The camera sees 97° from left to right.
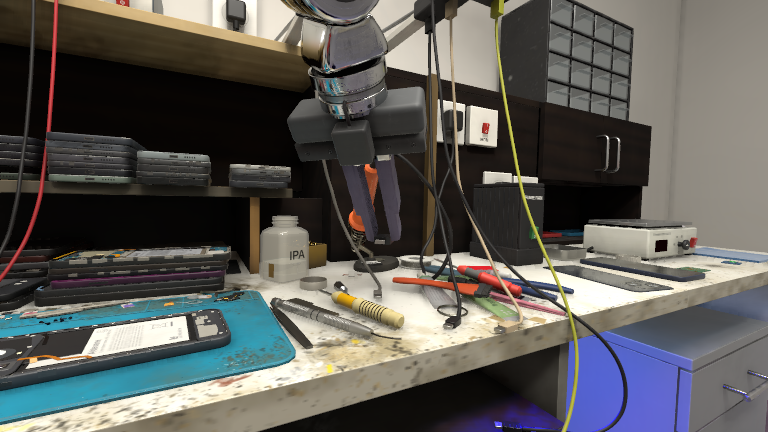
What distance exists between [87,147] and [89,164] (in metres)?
0.019

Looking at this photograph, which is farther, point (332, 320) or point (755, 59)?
point (755, 59)

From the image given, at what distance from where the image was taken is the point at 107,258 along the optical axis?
37.4 cm

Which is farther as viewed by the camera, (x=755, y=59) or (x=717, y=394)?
(x=755, y=59)

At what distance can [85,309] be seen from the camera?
320 millimetres

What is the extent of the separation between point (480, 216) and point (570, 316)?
1.160 feet

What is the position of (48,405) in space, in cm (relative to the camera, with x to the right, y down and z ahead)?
(-17.4, 9.8, 17.7)

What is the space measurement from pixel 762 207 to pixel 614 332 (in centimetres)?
118.7

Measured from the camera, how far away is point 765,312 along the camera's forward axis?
2.702 ft

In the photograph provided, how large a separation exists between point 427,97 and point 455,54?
0.388 meters

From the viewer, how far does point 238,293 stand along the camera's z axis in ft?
1.257

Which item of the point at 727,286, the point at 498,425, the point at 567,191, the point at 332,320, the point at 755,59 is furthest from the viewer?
the point at 755,59

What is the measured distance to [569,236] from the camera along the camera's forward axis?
101.2cm

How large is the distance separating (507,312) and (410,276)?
0.183 meters

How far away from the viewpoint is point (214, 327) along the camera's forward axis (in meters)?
0.266

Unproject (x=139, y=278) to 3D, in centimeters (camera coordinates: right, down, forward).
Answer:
(-26.5, 6.8, 36.9)

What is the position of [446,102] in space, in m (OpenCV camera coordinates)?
(0.125, -0.227, 0.683)

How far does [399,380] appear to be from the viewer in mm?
244

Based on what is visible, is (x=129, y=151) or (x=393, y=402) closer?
(x=393, y=402)

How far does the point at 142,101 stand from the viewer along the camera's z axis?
1.998 feet

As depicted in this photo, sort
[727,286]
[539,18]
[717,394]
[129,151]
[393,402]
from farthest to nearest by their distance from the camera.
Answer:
[539,18]
[717,394]
[727,286]
[129,151]
[393,402]

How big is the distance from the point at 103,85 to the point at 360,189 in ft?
1.749

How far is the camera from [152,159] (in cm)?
40.9
